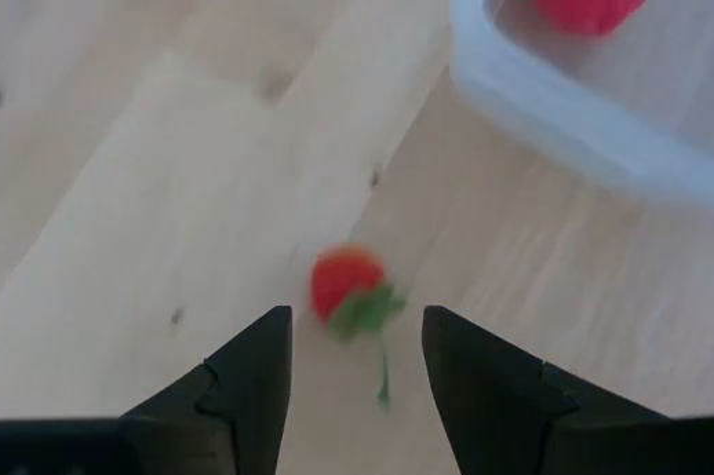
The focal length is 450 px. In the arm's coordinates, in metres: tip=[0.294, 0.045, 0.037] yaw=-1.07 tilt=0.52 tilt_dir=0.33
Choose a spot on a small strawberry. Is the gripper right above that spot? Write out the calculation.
Small strawberry: at (348, 287)
Spot straight below the gripper: (341, 328)
Error right in the picture: about 0.001 m
Error up in the picture: about 0.013 m
Picture right, in the arm's axes = (cos(yaw), sin(yaw)) = (cos(-1.07), sin(-1.07)) = (0.480, -0.877)
Picture up, in the arm's axes = (-sin(yaw), cos(yaw)) = (0.877, 0.480)
Move = error right * picture right + error up * picture up = 0.001 * (0.480, -0.877) + 0.013 * (0.877, 0.480) = (0.012, 0.005) m
Goal = tip + move = (0.294, 0.045) + (0.012, 0.005) = (0.306, 0.050) m
Length of the move = sqrt(0.012^2 + 0.005^2) = 0.013 m
Lined up (within 0.02 m)? 0.013 < 0.02, so yes
